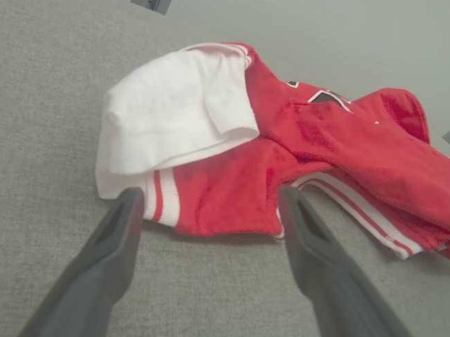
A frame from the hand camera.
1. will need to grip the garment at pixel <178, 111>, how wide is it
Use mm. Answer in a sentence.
A grasp on the garment at pixel <178, 111> requires a jaw opening of about 54 mm.
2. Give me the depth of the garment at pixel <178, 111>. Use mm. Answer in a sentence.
Seen from the camera, the garment at pixel <178, 111> lies at a depth of 173 mm.
